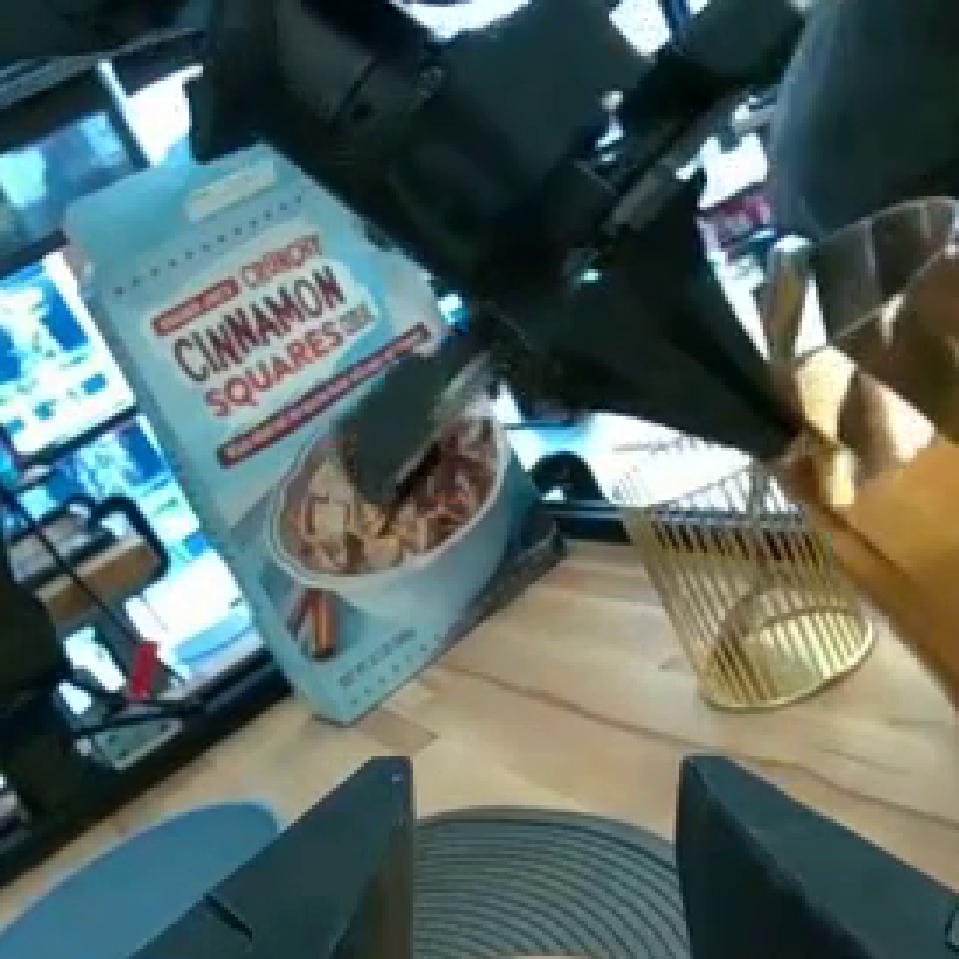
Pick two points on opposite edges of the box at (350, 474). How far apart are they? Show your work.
Real size ~ 31.4 cm
Edges: (184, 154), (440, 648)
Size in pixels = sqrt((440 - 184)**2 + (648 - 154)**2) = 556 px
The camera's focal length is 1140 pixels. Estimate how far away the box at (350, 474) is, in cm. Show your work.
Distance from the camera = focal length * real size / size in pixels = 1140 * 31.4 / 556 = 64.4 cm
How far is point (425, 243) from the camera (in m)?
0.320
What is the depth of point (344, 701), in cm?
68.3
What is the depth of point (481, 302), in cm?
32.1
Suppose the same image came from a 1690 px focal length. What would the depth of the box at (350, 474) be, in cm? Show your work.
Distance from the camera = focal length * real size / size in pixels = 1690 * 31.4 / 556 = 95.4 cm
